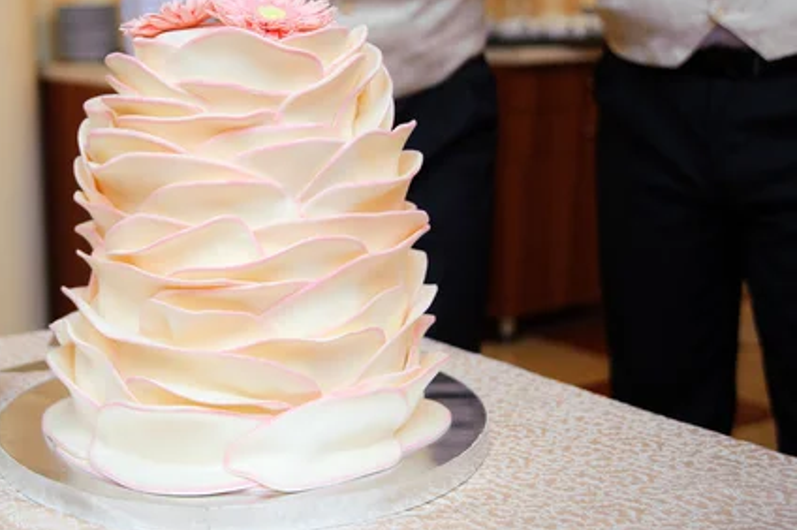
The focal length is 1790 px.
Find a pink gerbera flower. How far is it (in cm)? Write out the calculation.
Position in the image: (269, 8)
Edge pixels: (211, 0), (333, 17)
Apparent span = sqrt((333 - 211)^2 + (17 - 0)^2) = 123 px
Physical span: about 8.8 cm
Depth = focal length * physical span / apparent span = 1790 * 8.8 / 123 = 128.1 cm
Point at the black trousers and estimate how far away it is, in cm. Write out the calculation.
Position in the image: (455, 196)
Edge pixels: (455, 72), (459, 346)
Apparent span = sqrt((459 - 455)^2 + (346 - 72)^2) = 274 px
Physical span: about 31.8 cm
Depth = focal length * physical span / apparent span = 1790 * 31.8 / 274 = 207.7 cm
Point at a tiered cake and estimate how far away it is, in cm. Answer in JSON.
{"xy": [247, 260], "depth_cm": 121.5}
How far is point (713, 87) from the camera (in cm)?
200.2
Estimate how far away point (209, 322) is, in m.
1.203
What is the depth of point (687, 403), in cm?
216.1
